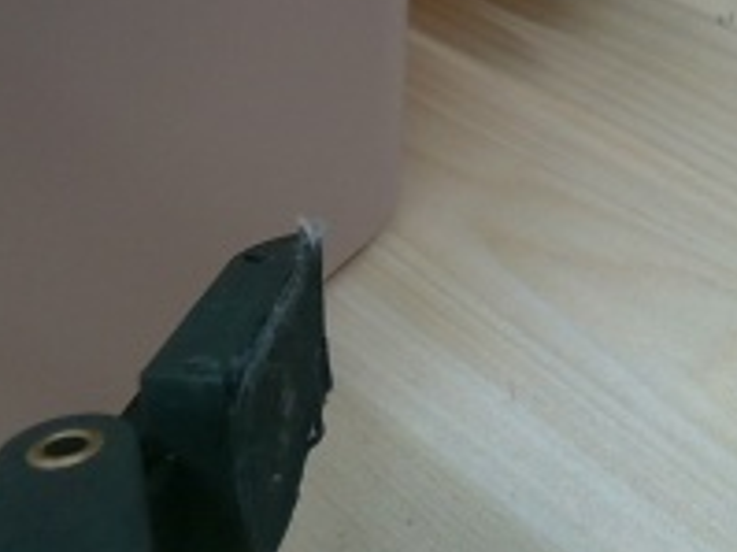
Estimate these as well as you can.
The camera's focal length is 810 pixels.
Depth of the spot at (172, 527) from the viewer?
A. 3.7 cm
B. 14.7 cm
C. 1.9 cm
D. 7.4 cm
D. 7.4 cm
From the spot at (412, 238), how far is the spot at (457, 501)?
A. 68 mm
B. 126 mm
A. 68 mm
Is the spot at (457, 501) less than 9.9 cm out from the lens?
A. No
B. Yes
A. No
